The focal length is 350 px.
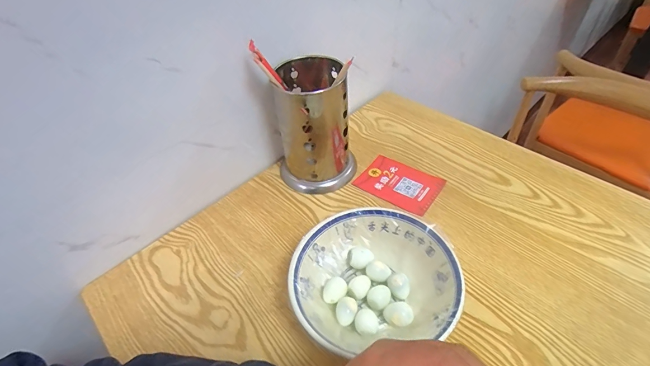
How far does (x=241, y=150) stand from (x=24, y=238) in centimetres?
25.9

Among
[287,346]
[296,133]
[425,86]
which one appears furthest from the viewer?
[425,86]

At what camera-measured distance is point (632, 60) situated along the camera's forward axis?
1.392 m

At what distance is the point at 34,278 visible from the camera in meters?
0.380

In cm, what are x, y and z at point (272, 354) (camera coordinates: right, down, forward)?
(-5.4, 17.7, 36.3)

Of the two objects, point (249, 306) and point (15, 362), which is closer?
point (15, 362)

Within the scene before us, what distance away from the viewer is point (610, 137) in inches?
41.10

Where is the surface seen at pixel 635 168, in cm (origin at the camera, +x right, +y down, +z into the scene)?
(85.1, -3.9, 96.4)

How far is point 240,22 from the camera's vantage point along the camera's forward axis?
1.603 ft

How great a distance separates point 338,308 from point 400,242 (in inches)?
4.25

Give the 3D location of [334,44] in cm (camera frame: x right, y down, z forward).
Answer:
(1.6, -24.3, 61.7)

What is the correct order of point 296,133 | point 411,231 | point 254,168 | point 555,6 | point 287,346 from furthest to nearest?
point 555,6 > point 254,168 > point 296,133 > point 411,231 > point 287,346

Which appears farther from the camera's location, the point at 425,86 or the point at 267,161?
the point at 425,86

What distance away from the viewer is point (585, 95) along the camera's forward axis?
2.594ft

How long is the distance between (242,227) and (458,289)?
284 mm

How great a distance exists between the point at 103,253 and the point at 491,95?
4.379 ft

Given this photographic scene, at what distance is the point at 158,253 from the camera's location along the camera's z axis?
465 mm

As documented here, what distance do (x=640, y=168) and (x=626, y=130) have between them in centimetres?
14.3

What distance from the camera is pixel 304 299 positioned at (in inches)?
14.39

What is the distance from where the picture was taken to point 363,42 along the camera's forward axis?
2.079 ft

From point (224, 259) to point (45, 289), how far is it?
0.638 feet

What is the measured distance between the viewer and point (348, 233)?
1.402 feet

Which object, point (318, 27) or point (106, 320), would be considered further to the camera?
point (318, 27)
